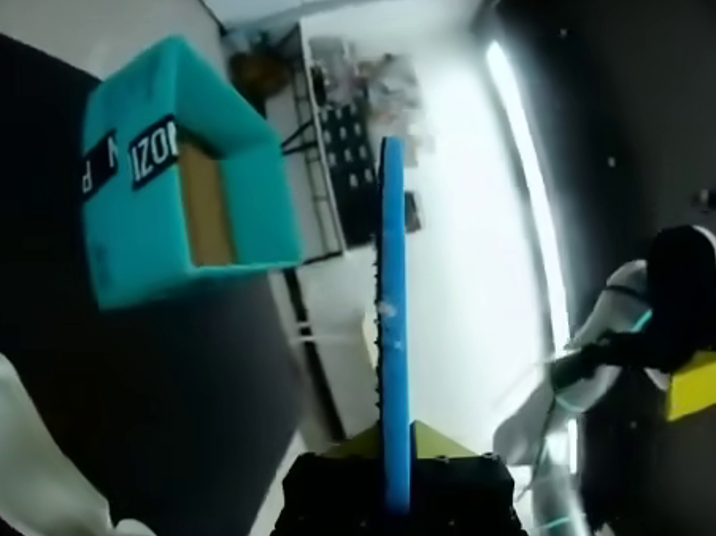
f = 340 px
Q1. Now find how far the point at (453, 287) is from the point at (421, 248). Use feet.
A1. ~1.6 feet

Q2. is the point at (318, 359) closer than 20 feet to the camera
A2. Yes

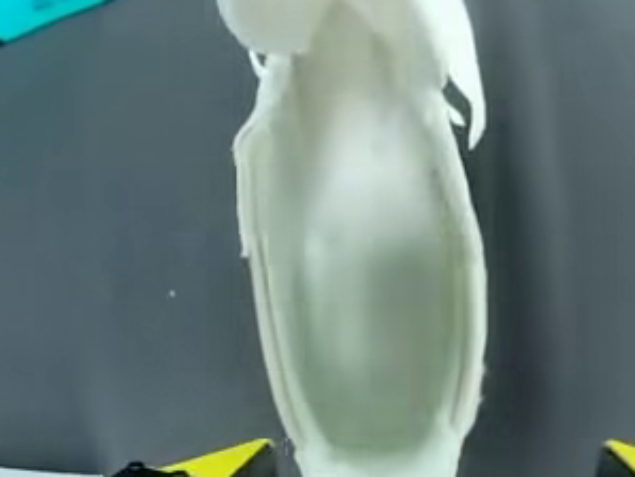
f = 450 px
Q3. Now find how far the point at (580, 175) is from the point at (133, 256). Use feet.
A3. ~0.9 feet

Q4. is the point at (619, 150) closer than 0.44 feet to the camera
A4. No

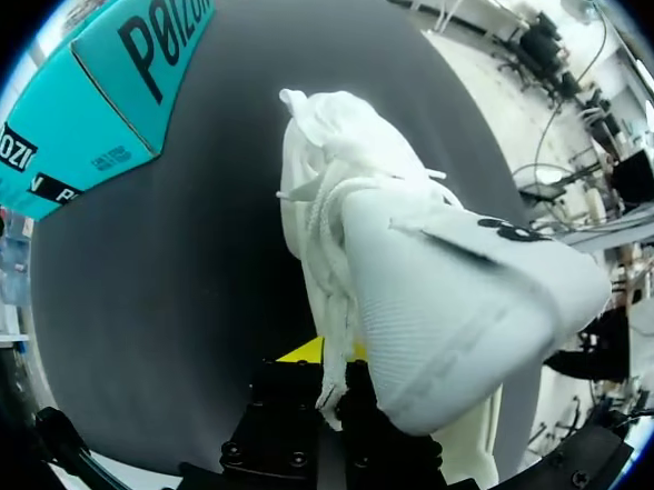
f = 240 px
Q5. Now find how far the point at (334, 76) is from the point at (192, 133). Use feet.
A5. ~0.5 feet

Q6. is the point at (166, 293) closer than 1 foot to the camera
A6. Yes

